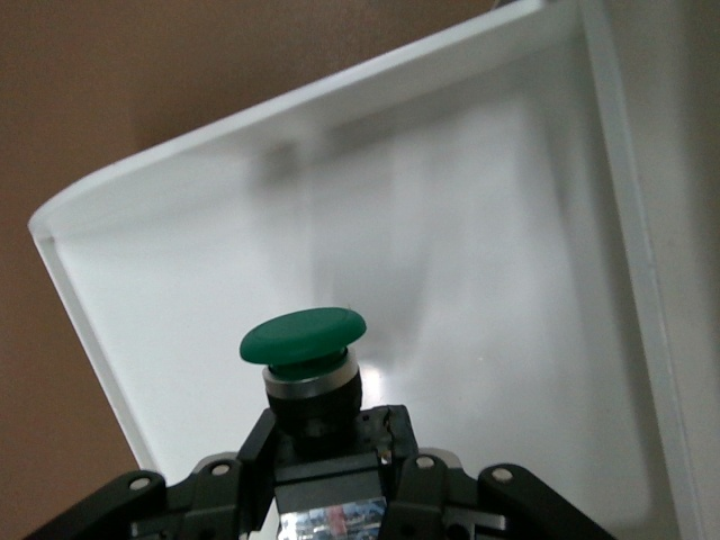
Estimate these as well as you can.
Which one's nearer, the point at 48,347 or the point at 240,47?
point at 240,47

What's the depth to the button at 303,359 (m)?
0.121

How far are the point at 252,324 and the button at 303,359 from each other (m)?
0.104

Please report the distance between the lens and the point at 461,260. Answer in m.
0.202

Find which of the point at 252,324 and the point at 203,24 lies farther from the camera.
point at 203,24

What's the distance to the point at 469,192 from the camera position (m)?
0.195

